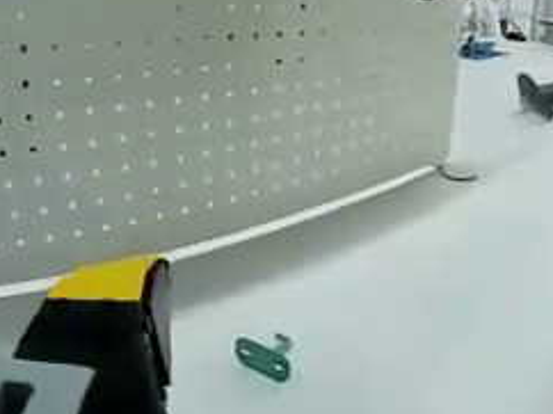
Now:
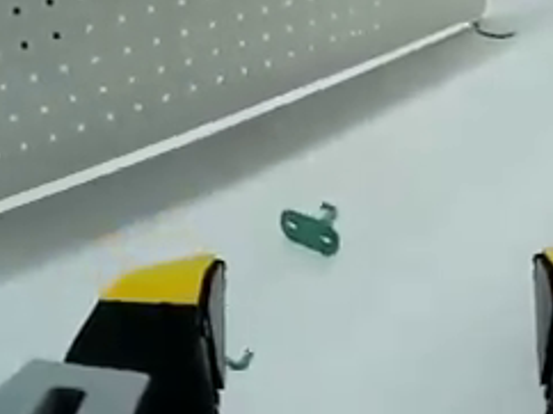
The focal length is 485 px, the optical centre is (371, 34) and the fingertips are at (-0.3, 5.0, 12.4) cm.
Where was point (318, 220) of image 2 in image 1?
[272, 349]
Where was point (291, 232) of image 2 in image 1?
[245, 358]
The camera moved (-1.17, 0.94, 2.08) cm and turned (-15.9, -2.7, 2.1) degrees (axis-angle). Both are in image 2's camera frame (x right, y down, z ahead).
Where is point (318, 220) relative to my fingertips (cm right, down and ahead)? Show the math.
Match in image 1: (272, 349)
Lens distortion: too large to triangulate
Estimated depth ≈ 29.3 cm
Right of the camera ≈ -3.4 cm
Down from the camera ≈ 11.9 cm
From the fingertips = (right, down, depth) - fingertips = (-3.4, 11.9, 29.3) - (-0.3, 5.0, 12.4) = (-3.1, 6.9, 16.9) cm
Would closing now pinch that exact spot? no
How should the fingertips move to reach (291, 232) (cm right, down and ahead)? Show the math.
Match in image 1: (245, 358)
Lens distortion: too large to triangulate
Estimated depth ≈ 30.4 cm
Right of the camera ≈ -5.4 cm
Down from the camera ≈ 13.3 cm
From the fingertips = (right, down, depth) - fingertips = (-5.4, 13.3, 30.4) - (-0.3, 5.0, 12.4) = (-5.1, 8.3, 18.0) cm
Would closing now pinch that exact spot? no
